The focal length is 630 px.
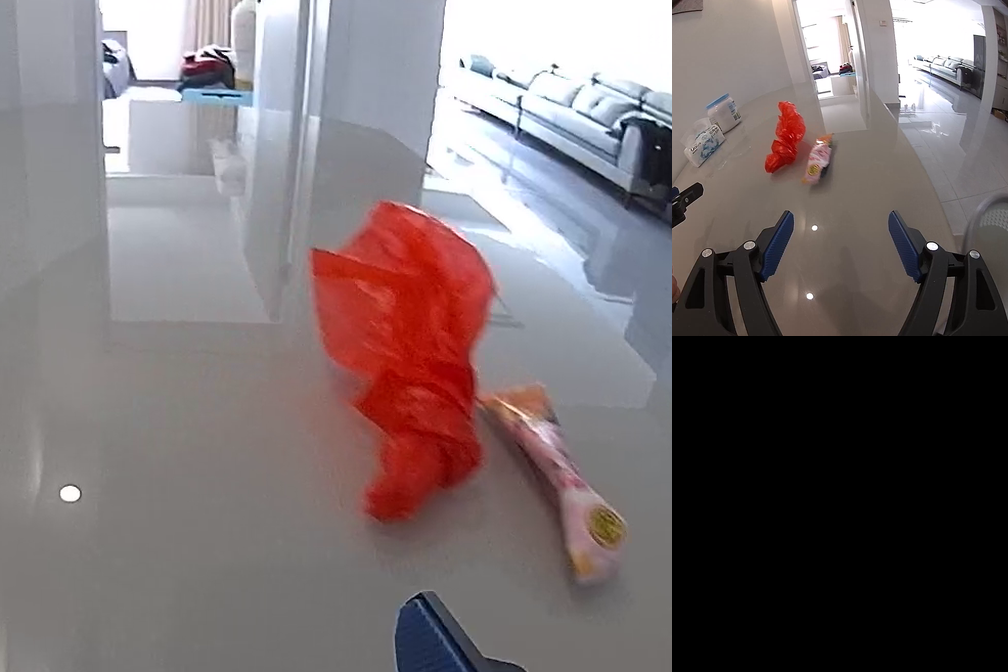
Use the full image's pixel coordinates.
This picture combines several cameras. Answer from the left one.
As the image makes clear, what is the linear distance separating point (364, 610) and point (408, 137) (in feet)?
7.612

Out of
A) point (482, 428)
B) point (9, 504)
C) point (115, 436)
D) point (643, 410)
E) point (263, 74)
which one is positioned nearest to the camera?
point (9, 504)

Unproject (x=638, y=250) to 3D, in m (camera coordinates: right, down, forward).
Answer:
(1.839, -0.547, 3.439)

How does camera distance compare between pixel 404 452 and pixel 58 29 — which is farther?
pixel 58 29

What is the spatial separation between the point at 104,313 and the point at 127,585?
207 mm

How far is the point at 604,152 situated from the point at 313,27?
10.249ft

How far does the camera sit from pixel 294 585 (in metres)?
0.228

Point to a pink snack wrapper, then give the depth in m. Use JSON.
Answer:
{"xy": [570, 478], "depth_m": 0.271}

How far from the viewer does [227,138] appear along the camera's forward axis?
80.3 cm

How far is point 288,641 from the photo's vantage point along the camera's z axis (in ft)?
0.672

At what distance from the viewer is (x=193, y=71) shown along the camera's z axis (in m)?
3.741

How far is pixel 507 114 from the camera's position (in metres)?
5.610

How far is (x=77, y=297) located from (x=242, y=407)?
153 mm

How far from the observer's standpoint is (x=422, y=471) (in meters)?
0.256

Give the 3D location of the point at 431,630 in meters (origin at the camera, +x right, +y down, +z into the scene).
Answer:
(0.019, 0.050, 0.101)

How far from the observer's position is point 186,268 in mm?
445

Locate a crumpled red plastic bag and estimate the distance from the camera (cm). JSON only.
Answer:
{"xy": [416, 345], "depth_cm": 29.0}

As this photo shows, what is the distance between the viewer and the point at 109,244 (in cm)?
46.5

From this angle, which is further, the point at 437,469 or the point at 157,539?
the point at 437,469
